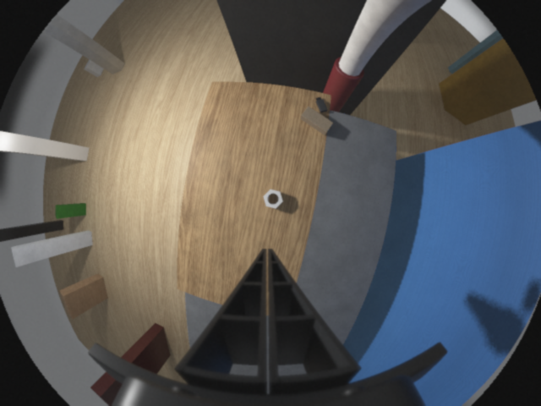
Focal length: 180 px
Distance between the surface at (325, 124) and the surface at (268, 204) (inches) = 9.0
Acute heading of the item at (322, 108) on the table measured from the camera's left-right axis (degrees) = 73
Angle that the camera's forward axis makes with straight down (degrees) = 5
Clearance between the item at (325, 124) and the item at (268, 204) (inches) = 6.9
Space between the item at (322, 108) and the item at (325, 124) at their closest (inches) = 0.6
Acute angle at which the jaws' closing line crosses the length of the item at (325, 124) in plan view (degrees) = 35
